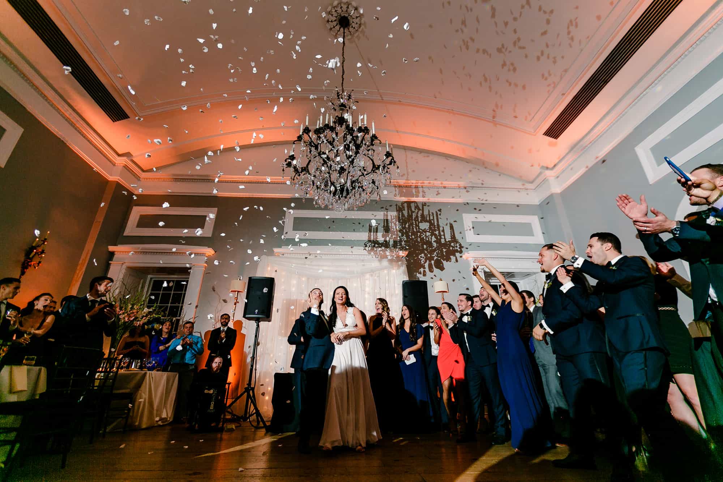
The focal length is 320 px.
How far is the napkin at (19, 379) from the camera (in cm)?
215.0
